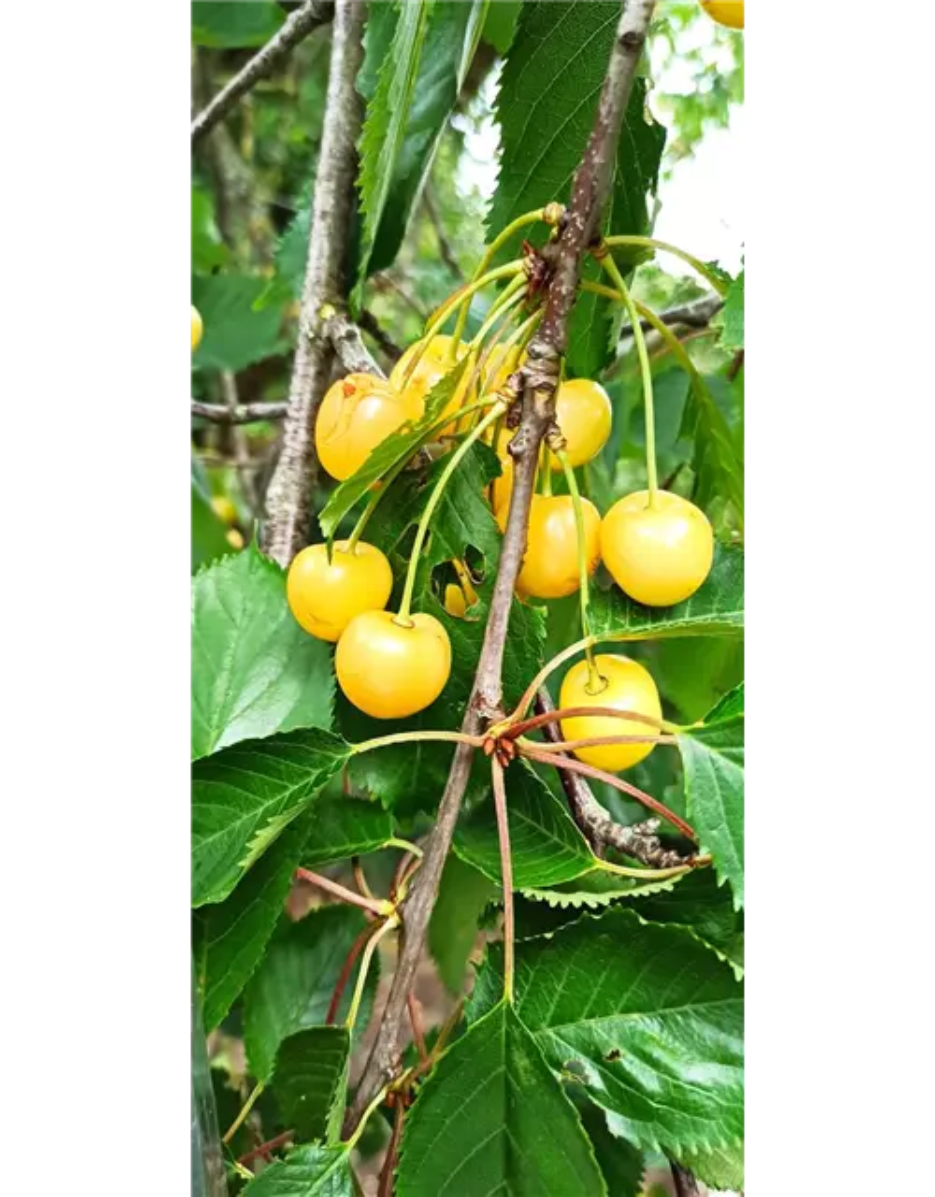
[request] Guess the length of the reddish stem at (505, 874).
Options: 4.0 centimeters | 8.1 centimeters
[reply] 4.0 centimeters
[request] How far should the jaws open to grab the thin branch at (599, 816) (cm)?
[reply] 0.6 centimeters
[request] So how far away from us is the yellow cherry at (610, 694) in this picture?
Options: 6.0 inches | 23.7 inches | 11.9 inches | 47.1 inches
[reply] 11.9 inches
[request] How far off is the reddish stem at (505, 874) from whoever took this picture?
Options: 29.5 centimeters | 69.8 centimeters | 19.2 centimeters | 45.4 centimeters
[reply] 29.5 centimeters
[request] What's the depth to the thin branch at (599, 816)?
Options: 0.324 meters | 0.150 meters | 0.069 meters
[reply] 0.324 meters
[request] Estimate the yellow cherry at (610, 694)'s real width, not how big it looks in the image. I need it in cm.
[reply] 2.0 centimeters
